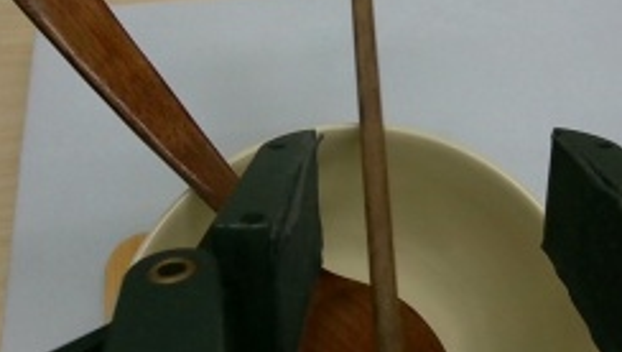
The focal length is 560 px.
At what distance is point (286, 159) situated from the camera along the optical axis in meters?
0.093

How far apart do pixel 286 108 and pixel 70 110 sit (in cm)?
9.0

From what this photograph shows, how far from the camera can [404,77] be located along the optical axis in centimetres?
25.7

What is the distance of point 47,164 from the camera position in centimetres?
23.6

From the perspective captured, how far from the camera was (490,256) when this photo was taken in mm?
170

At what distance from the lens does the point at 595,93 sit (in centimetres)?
25.3

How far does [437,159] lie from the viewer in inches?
6.41

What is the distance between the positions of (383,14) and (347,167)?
13.5 cm

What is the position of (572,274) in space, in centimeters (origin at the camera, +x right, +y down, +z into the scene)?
(4.4, 1.7, 8.9)

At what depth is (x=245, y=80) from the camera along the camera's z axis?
0.256 metres

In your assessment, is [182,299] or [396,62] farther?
[396,62]

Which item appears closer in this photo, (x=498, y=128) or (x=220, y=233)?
(x=220, y=233)

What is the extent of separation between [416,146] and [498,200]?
0.095ft

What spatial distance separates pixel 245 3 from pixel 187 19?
2.9cm

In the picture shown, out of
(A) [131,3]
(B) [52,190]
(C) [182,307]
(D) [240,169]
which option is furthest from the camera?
(A) [131,3]

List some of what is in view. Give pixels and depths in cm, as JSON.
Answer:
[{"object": "brown spoon", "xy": [105, 67], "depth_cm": 14.1}, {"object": "chopstick", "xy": [368, 197], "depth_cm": 14.5}, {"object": "bowl", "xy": [488, 235], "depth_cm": 16.8}]

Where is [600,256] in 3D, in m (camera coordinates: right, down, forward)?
(0.044, 0.012, 0.079)

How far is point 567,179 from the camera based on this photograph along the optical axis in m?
0.089
